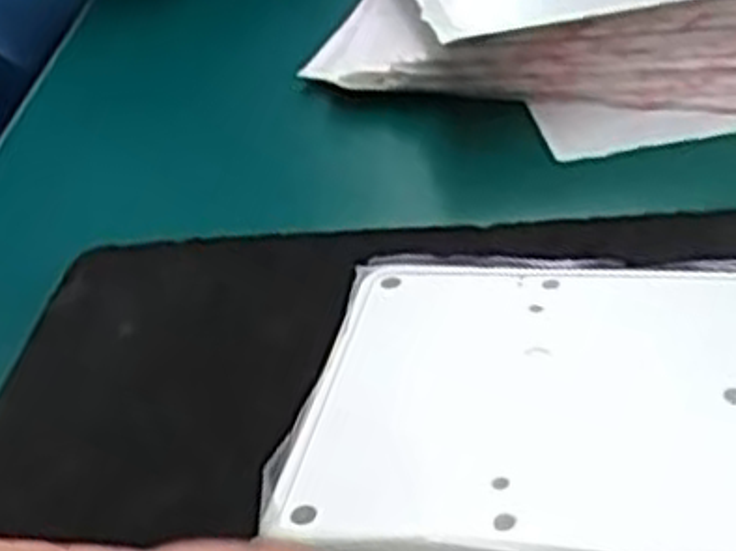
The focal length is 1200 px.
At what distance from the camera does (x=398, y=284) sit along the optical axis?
256 millimetres

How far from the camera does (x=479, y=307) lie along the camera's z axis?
9.70 inches

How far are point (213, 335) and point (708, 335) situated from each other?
115 mm

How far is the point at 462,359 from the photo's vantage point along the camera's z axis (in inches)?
9.35

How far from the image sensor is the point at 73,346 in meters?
0.294

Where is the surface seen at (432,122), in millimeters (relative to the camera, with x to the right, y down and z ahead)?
(21, -48, 380)

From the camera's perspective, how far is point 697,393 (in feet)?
0.698

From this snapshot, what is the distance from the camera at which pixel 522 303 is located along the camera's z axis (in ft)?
0.801

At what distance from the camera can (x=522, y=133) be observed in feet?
1.200

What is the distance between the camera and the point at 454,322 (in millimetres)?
246

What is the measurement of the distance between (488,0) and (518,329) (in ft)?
0.644

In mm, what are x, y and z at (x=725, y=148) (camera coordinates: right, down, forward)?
(105, -38, 345)

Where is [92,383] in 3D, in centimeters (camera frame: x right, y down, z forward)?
(-6.4, 2.6, 29.4)

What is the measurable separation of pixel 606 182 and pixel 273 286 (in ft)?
0.370

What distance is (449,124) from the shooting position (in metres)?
0.379
